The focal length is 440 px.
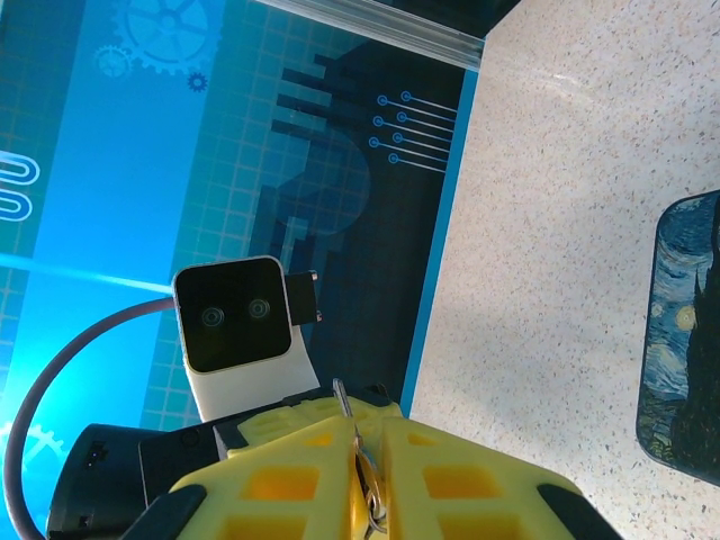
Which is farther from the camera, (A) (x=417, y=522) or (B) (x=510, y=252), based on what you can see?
(B) (x=510, y=252)

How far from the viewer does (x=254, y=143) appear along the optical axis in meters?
0.703

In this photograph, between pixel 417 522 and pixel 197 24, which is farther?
pixel 197 24

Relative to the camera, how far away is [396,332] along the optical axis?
2.510 feet

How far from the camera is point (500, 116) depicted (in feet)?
1.949

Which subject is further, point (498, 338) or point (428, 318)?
point (428, 318)

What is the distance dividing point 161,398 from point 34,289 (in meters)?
0.244

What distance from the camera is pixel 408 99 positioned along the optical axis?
0.752 m

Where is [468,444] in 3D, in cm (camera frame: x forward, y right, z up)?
(7.5, 1.8, -2.9)

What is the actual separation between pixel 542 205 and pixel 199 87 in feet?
1.774

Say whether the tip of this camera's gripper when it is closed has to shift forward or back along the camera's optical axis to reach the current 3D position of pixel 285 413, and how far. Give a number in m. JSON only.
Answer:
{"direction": "forward", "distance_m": 0.052}

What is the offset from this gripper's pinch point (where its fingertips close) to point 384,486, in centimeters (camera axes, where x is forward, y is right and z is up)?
(0.1, 0.3, -1.1)

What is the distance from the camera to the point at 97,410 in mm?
663

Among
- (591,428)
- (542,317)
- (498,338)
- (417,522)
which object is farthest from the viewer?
(498,338)

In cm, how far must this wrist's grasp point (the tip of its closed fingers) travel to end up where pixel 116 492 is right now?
17.2

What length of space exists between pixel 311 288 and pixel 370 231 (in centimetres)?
56.1

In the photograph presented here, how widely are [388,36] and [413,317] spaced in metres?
0.475

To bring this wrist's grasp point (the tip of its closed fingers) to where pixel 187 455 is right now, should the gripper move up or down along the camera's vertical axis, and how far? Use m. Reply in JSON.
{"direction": "down", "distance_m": 0.030}

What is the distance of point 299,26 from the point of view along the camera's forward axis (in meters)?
0.708

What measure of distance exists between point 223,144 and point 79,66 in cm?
22.8

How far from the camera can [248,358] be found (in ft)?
0.580

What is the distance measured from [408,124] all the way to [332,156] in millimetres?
146

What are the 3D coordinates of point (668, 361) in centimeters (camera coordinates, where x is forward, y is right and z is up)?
(20.7, 14.6, -4.1)

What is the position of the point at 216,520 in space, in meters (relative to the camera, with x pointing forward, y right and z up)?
(0.057, -0.019, -0.032)

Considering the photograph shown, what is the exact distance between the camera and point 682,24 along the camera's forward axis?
1.088 feet

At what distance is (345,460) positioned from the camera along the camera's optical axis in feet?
0.236

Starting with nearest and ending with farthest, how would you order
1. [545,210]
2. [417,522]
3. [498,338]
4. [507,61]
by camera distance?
1. [417,522]
2. [545,210]
3. [498,338]
4. [507,61]
